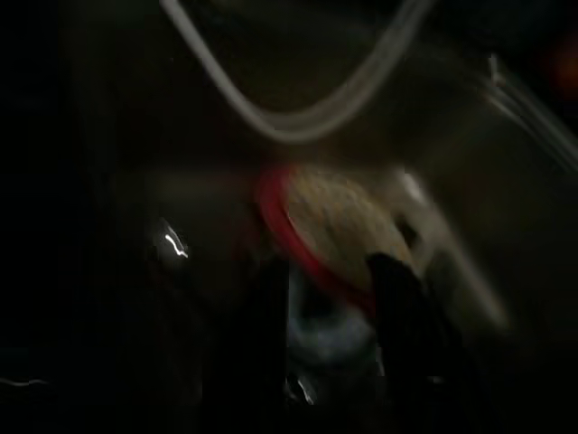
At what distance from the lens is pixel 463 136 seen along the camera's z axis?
479 mm

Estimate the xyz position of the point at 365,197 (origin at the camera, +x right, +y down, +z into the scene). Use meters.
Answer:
(0.085, -0.021, 0.433)

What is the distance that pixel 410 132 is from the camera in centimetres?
46.8

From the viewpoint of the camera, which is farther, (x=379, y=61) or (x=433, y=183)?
(x=433, y=183)

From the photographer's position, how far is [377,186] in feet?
1.606

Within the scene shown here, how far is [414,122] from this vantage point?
455 millimetres

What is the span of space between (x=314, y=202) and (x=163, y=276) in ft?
0.586

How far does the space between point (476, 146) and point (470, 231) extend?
0.114 metres

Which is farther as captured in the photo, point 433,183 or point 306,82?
point 433,183

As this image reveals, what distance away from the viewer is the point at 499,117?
0.450m

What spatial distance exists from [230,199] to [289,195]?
6.5 cm

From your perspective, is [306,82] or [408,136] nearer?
[306,82]

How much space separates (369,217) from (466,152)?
7.25 inches

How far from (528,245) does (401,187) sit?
0.171 metres

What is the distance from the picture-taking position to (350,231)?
38.7 cm

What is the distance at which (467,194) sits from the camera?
500 millimetres

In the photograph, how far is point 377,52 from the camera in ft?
1.118

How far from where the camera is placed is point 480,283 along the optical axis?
47.8 centimetres

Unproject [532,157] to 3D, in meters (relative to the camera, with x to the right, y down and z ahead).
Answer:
(0.288, -0.069, 0.441)

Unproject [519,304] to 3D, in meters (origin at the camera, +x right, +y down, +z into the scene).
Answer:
(0.283, 0.111, 0.457)

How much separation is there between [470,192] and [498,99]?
0.398 feet
